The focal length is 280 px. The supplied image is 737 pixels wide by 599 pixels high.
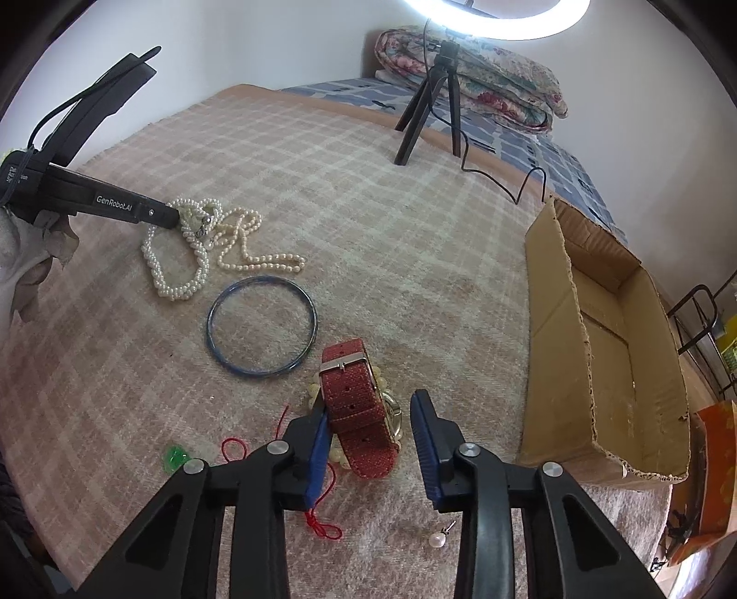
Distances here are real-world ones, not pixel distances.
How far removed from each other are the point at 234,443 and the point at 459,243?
0.231 m

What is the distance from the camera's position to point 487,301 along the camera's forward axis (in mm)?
207

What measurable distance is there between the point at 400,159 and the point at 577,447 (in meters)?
0.351

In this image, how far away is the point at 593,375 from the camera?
18.4 centimetres

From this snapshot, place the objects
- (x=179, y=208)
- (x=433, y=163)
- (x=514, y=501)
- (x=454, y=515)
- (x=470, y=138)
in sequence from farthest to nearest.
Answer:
(x=470, y=138) > (x=433, y=163) > (x=179, y=208) > (x=454, y=515) > (x=514, y=501)

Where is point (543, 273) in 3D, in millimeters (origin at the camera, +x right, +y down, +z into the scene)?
(140, -38, 199)

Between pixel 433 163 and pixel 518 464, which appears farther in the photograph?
pixel 433 163

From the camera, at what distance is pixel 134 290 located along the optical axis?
15.3 centimetres

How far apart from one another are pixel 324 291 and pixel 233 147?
26.4cm

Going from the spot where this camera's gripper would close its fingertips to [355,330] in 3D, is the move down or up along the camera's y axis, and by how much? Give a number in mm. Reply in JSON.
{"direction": "up", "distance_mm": 31}

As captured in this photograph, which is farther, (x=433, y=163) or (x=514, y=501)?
(x=433, y=163)

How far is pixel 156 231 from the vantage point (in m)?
0.186

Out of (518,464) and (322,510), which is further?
(518,464)

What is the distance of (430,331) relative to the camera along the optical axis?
181mm

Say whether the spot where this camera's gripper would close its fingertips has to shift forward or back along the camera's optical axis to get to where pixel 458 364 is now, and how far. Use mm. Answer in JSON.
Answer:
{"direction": "forward", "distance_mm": 43}

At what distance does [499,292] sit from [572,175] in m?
0.873

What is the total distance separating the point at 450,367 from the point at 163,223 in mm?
246

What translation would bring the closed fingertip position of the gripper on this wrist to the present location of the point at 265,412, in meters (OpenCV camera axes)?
(-0.056, 0.011, 0.006)

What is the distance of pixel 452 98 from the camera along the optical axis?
29.8 cm

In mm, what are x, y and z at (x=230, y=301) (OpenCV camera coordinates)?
(-90, -12, 165)

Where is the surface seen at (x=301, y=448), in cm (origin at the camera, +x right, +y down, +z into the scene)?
(-2.0, 3.6, 7.3)

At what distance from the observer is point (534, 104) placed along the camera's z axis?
0.656m

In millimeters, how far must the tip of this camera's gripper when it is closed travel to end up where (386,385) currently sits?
27

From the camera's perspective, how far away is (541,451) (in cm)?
12.4

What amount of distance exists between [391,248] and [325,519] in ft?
0.625

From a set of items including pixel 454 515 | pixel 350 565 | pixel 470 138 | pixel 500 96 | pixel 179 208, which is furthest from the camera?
pixel 500 96

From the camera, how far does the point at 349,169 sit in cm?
28.2
